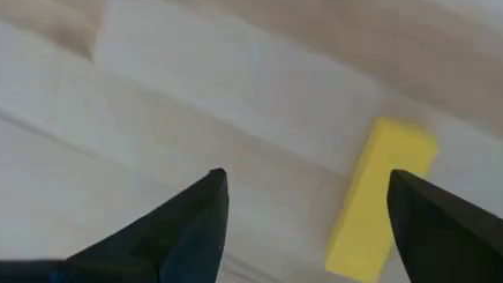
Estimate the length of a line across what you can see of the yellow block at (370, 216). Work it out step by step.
True size ≈ 7.6 cm
Edges: (345, 275), (410, 125)
Size in pixels = √((410 − 345)² + (275 − 125)²) = 163 px
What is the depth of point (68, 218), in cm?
19.9
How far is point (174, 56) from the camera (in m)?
0.16
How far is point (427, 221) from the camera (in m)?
0.08
